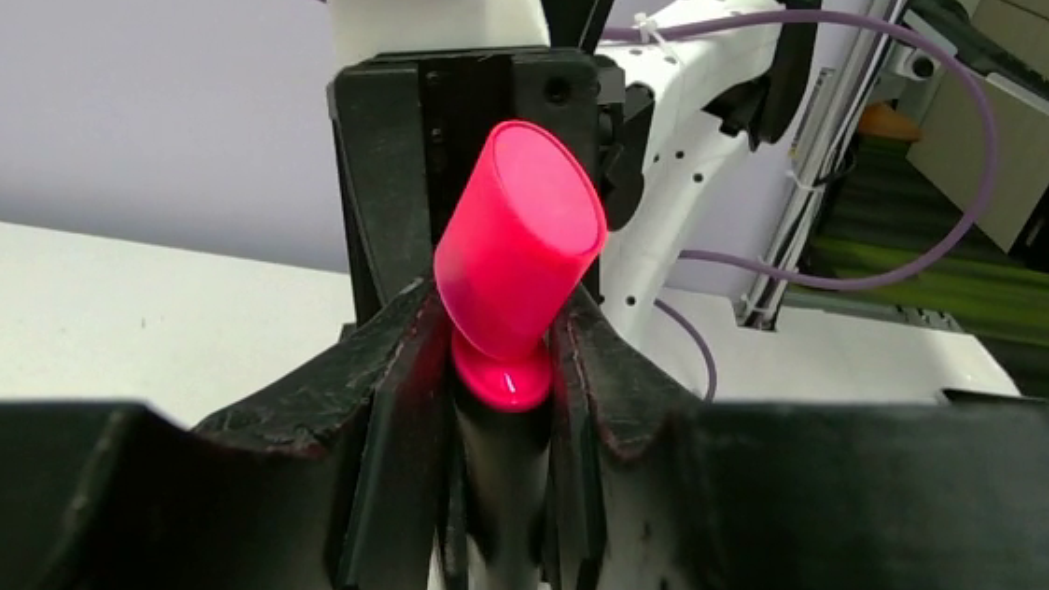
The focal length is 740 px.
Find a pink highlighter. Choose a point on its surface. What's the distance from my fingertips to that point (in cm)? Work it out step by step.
Where the fingertips would meet: at (500, 292), depth: about 14.9 cm
Pink highlighter: at (527, 230), depth: about 10.5 cm
Ahead = object depth - fingertip depth = 10.5 - 14.9 = -4.4 cm
Right of the fingertips: about 0.6 cm
Down from the fingertips: about -1.4 cm
Straight-line distance = sqrt(ahead^2 + right^2 + down^2) = sqrt((-4.4)^2 + 0.6^2 + (-1.4)^2) = 4.7 cm
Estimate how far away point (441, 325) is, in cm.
12.4
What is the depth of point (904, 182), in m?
3.464
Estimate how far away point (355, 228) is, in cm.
18.4
